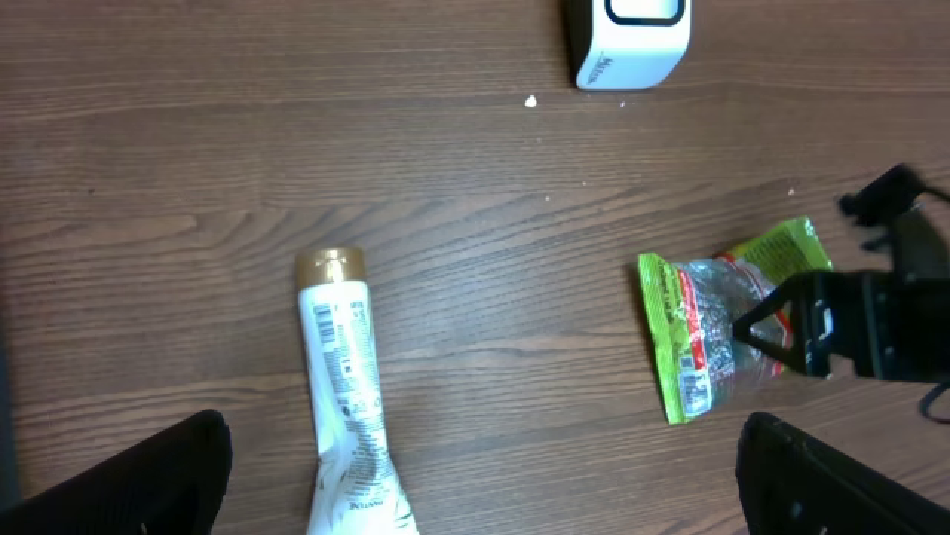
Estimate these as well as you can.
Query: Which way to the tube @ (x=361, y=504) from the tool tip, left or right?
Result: Left.
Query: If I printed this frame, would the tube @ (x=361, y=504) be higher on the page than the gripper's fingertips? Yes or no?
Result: No.
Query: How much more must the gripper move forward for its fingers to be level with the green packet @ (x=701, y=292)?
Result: Approximately 27.2 centimetres.
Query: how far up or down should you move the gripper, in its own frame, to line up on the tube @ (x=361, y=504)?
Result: Down 19.6 centimetres.
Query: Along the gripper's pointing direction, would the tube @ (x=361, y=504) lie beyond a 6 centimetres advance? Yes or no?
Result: Yes.
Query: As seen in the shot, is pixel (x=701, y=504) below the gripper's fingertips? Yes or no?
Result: Yes.
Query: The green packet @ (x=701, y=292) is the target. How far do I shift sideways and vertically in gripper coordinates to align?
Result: Right 18.2 centimetres, then down 11.6 centimetres.
